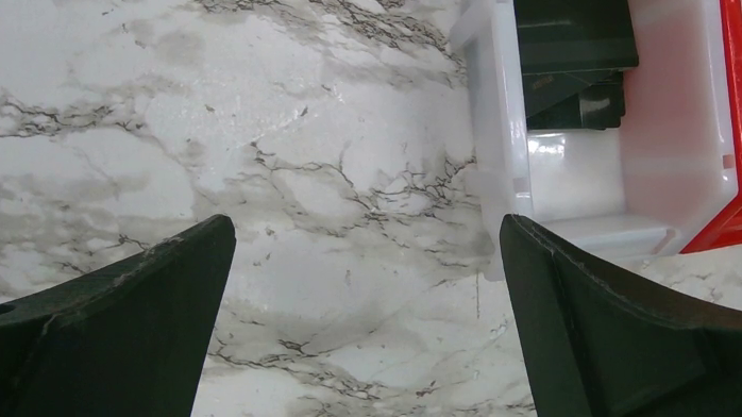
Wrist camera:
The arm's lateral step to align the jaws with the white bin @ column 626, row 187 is 6.4 inches right.
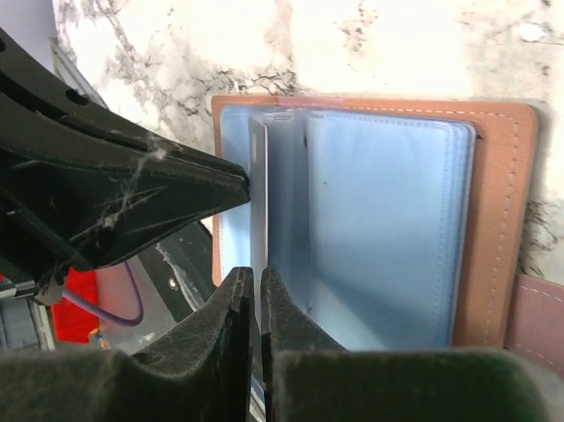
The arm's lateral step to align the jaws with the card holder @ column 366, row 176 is 1.3 inches right.
